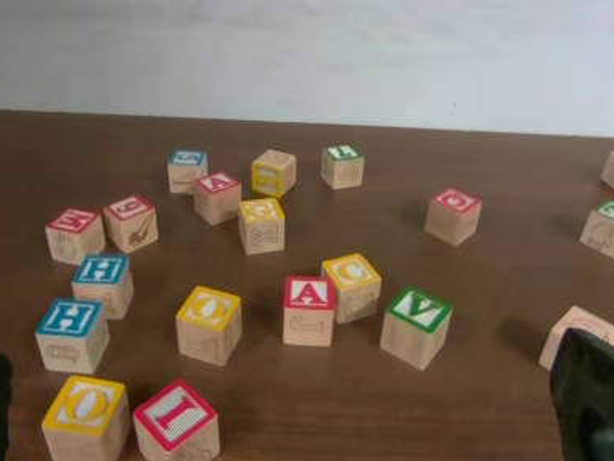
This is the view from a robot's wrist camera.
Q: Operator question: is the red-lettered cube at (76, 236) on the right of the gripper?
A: no
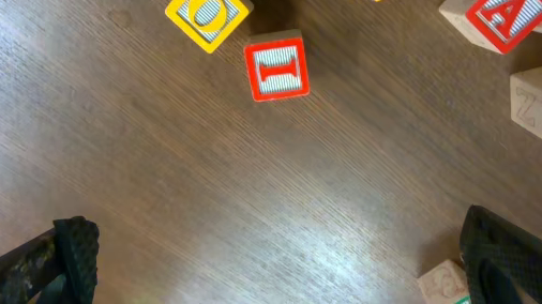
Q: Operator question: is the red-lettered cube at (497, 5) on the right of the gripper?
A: yes
